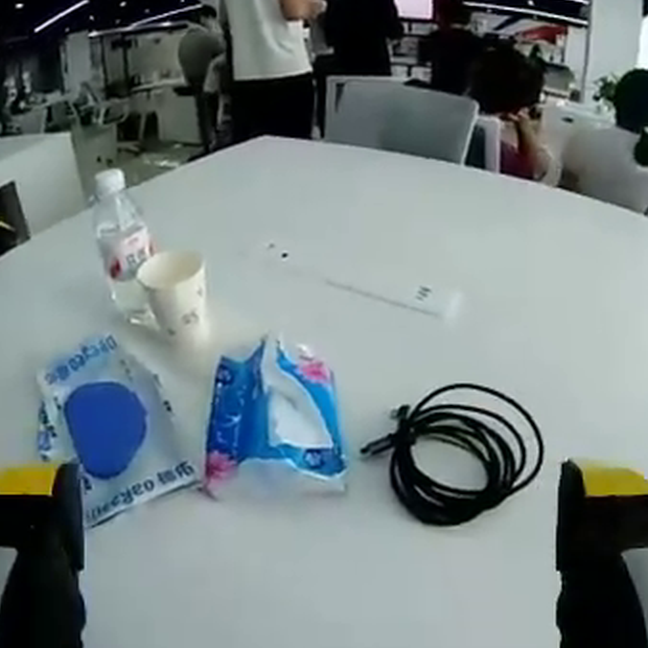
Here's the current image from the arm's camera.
Prompt: If a robot told to pick up whichever of the white power strip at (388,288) or the paper cup is on the right grabbed the wrong one, which did it grab?
Response: the paper cup

Prompt: Placing cropped thumbnails of the white power strip and the paper cup side by side in their original left-to-right order, which would be at the right end, the white power strip or the paper cup?
Response: the white power strip

Prompt: Taking x to grow rightward, would the offset dx = x_centre - x_object for the wipes pack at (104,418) be positive or negative?
Response: positive

Prompt: Before grasping, the arm should get the wipes pack into the image centre. Should the camera yaw right or left?
Response: left

Prompt: After a quarter turn to the left, which edge would the bottle at (125,242) be closer to, the top or bottom?
Response: bottom

Prompt: If detections are sorted by top-left-origin y in descending order, which comes first, the wipes pack or the paper cup?
Response: the wipes pack

